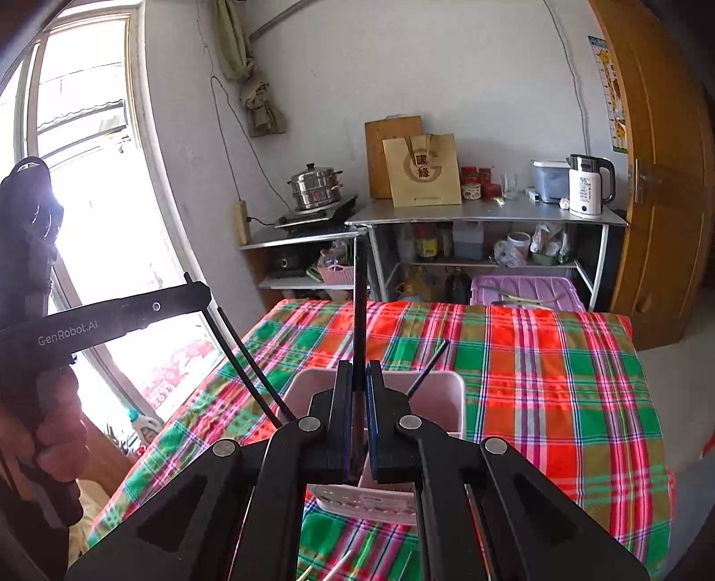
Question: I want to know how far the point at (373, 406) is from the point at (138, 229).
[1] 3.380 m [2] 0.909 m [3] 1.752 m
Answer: [3] 1.752 m

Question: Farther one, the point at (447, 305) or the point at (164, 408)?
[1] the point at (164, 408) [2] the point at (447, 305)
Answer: [1] the point at (164, 408)

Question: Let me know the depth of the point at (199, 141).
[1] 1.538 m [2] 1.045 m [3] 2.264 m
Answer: [2] 1.045 m

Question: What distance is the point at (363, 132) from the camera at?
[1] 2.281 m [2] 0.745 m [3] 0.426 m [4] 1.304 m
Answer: [4] 1.304 m

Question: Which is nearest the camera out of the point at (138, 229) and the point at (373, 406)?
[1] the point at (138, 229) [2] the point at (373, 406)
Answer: [2] the point at (373, 406)

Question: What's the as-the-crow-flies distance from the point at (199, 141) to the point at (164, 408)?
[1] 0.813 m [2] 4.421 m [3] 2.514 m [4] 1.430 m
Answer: [4] 1.430 m

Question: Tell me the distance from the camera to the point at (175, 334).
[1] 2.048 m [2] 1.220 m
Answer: [1] 2.048 m

